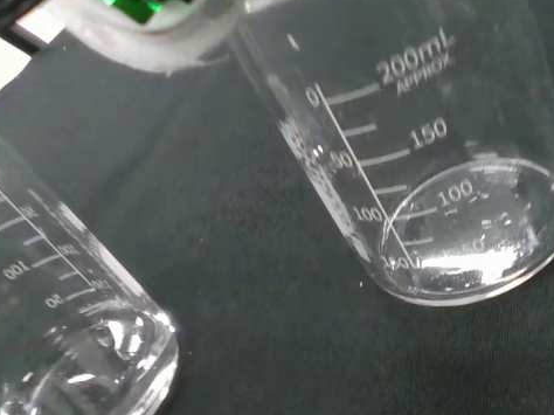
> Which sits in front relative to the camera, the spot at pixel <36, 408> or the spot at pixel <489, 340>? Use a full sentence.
Looking at the spot at pixel <36, 408> and the spot at pixel <489, 340>, what sits nearer the lens is the spot at pixel <489, 340>.
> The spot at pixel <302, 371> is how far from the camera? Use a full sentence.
The spot at pixel <302, 371> lies at roughly 200 millimetres from the camera.
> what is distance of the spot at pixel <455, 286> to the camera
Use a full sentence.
The range from the camera to the spot at pixel <455, 286> is 188 millimetres.
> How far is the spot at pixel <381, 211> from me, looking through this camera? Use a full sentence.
The photo places the spot at pixel <381, 211> at a depth of 176 millimetres.
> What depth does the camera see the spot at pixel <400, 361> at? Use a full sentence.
The range from the camera to the spot at pixel <400, 361> is 186 millimetres.
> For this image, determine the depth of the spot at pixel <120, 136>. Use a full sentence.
The photo places the spot at pixel <120, 136> at a depth of 394 millimetres.
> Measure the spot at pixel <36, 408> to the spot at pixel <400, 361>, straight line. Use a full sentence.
The estimated distance from the spot at pixel <400, 361> to the spot at pixel <36, 408> is 106 millimetres.
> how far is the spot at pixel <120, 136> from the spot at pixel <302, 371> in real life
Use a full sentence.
Taking depth into account, the spot at pixel <302, 371> and the spot at pixel <120, 136> are 231 millimetres apart.
